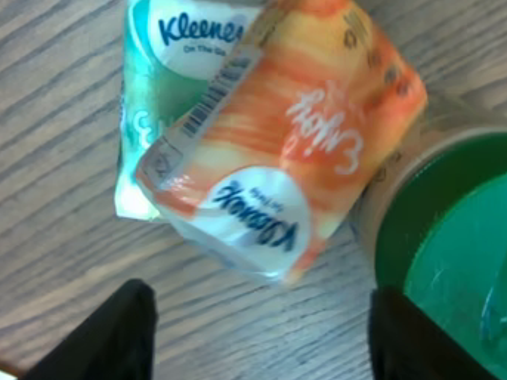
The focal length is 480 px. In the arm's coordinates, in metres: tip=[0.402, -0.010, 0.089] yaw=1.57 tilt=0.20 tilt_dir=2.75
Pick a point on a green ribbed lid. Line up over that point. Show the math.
Green ribbed lid: at (503, 191)
Spot straight below the gripper: (266, 251)
Gap right in the image ≈ 0.057 m
Gap up in the image ≈ 0.015 m
Image right, in the arm's axes = (cos(yaw), sin(yaw)) = (cos(1.57), sin(1.57)) = (0.001, 1.000)
Image up, in the arm's axes = (-sin(yaw), cos(yaw)) = (-1.000, 0.001)
Move = gap right × image right + gap up × image up = 0.057 × (0.001, 1.000) + 0.015 × (-1.000, 0.001) = (-0.015, 0.057) m
Target = tip + move = (0.402, -0.010) + (-0.015, 0.057) = (0.387, 0.047) m
Distance to move = √((-0.015)² + 0.057²) = 0.059 m
Lined up already (within 0.02 m)? 0.059 ≥ 0.02, so no
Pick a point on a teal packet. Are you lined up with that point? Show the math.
Teal packet: at (184, 31)
Spot straight below the gripper: (266, 251)
Gap right in the image ≈ -0.022 m
Gap up in the image ≈ 0.051 m
Image right, in the arm's axes = (cos(yaw), sin(yaw)) = (cos(1.57), sin(1.57)) = (0.001, 1.000)
Image up, in the arm's axes = (-sin(yaw), cos(yaw)) = (-1.000, 0.001)
Move = gap right × image right + gap up × image up = -0.022 × (0.001, 1.000) + 0.051 × (-1.000, 0.001) = (-0.051, -0.022) m
Target = tip + move = (0.402, -0.010) + (-0.051, -0.022) = (0.351, -0.032) m
Distance to move = √((-0.051)² + (-0.022)²) = 0.056 m
Lined up (within 0.02 m)? 0.056 ≥ 0.02, so no
